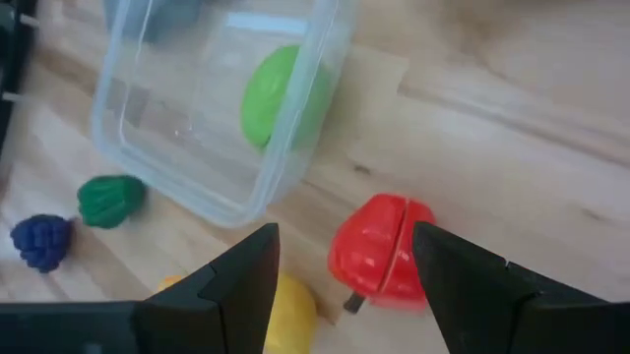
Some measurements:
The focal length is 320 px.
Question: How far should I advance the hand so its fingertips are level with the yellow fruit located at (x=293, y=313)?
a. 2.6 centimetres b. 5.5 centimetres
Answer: b

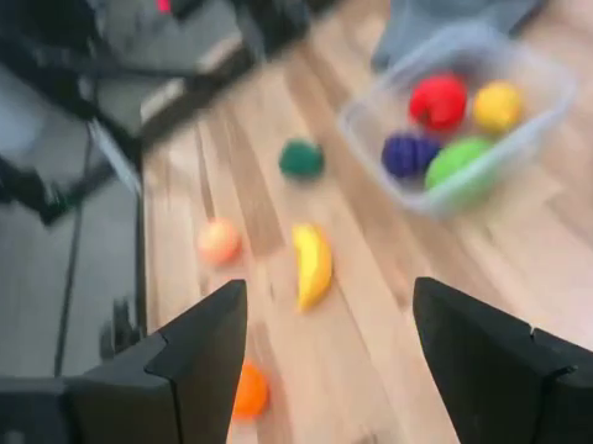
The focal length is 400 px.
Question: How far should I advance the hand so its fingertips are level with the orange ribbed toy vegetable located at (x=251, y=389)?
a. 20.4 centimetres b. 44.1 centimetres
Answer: a

